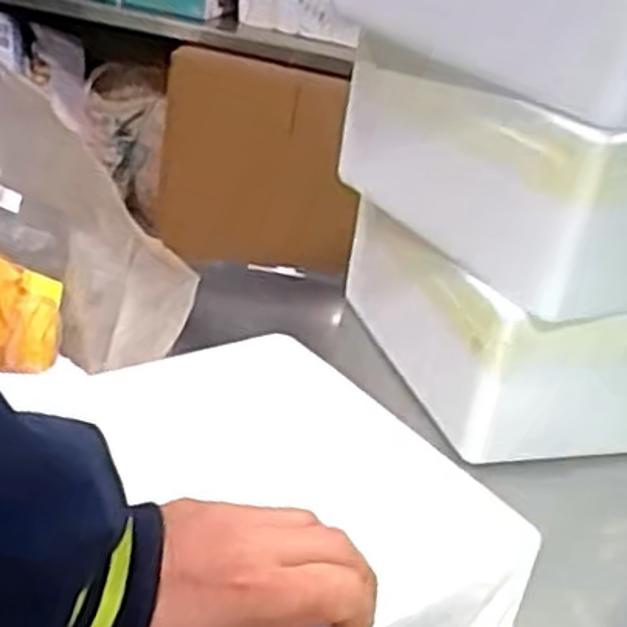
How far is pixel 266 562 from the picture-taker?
33.7 cm

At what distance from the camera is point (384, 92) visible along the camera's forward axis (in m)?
0.791

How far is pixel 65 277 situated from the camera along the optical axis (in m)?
0.995

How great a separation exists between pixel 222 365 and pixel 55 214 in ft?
1.598

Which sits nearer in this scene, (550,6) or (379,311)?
(550,6)

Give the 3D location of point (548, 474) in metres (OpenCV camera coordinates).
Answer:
(0.187, 0.128, 0.758)

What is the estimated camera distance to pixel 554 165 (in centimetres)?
65.8

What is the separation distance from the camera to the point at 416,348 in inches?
35.13

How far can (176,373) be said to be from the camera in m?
0.565

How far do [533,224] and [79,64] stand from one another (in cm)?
228.8

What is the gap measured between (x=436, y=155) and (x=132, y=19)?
204.6cm

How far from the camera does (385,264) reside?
2.823ft

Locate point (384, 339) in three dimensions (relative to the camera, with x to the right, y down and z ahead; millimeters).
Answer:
(67, 25, 916)

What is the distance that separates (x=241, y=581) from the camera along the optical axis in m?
0.332

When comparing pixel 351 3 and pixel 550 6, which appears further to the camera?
pixel 351 3

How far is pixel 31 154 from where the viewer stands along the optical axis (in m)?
0.926

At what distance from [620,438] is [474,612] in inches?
16.91

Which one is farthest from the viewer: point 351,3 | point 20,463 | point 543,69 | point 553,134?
point 351,3

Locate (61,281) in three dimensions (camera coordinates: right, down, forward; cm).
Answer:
(-25.8, -3.2, 99.6)

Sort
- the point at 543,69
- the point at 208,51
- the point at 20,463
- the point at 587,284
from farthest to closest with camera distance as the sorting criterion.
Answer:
the point at 208,51
the point at 543,69
the point at 587,284
the point at 20,463

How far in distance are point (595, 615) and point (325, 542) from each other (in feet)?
1.044

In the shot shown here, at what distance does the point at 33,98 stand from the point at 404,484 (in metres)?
0.595
